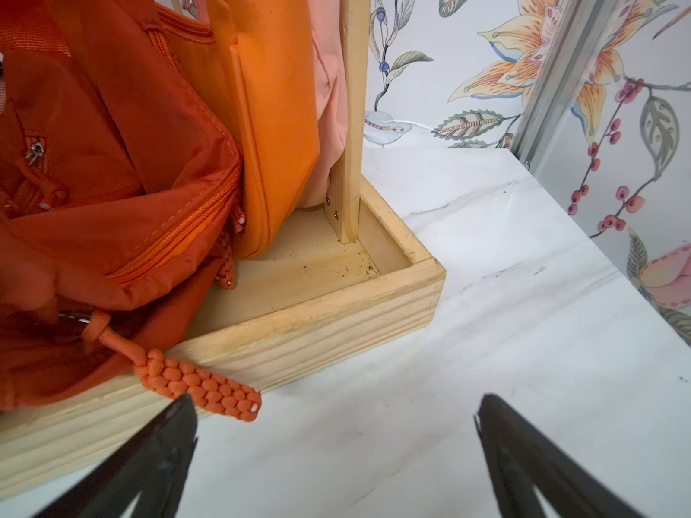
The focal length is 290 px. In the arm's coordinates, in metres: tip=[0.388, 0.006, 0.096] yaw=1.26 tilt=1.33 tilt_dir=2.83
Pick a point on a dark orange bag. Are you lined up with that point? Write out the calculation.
Dark orange bag: at (111, 187)
Where the gripper would land if lowered straight down: (336, 485)
Gap right in the image ≈ -0.171 m
Gap up in the image ≈ 0.152 m
Image right, in the arm's axes = (cos(yaw), sin(yaw)) = (cos(1.26), sin(1.26)) = (0.306, 0.952)
Image up, in the arm's axes = (-sin(yaw), cos(yaw)) = (-0.952, 0.306)
Move = gap right × image right + gap up × image up = -0.171 × (0.306, 0.952) + 0.152 × (-0.952, 0.306) = (-0.197, -0.116) m
New position = tip + move = (0.388, 0.006) + (-0.197, -0.116) = (0.191, -0.110) m
Length of the move = √((-0.197)² + (-0.116)²) = 0.229 m
Lined up (within 0.02 m)? 0.229 ≥ 0.02, so no
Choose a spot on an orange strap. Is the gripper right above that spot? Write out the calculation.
Orange strap: at (169, 376)
Where the gripper would land if lowered straight down: (336, 485)
Gap right in the image ≈ -0.072 m
Gap up in the image ≈ 0.021 m
Image right, in the arm's axes = (cos(yaw), sin(yaw)) = (cos(1.26), sin(1.26)) = (0.306, 0.952)
Image up, in the arm's axes = (-sin(yaw), cos(yaw)) = (-0.952, 0.306)
Move = gap right × image right + gap up × image up = -0.072 × (0.306, 0.952) + 0.021 × (-0.952, 0.306) = (-0.042, -0.062) m
New position = tip + move = (0.388, 0.006) + (-0.042, -0.062) = (0.346, -0.056) m
Length of the move = √((-0.042)² + (-0.062)²) = 0.075 m
Lined up (within 0.02 m)? 0.075 ≥ 0.02, so no
